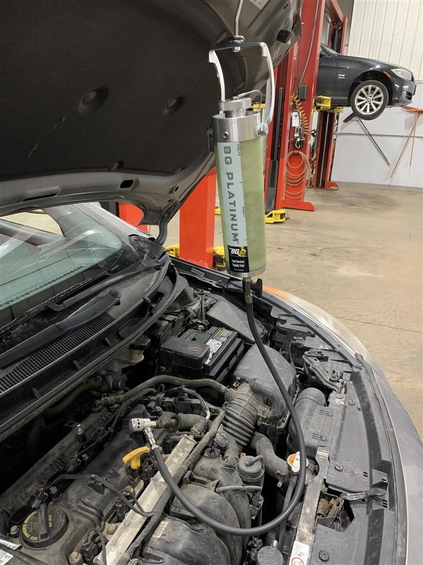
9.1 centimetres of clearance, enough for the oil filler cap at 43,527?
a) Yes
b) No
a) Yes
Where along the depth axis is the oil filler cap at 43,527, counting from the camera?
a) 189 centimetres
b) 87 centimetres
b) 87 centimetres
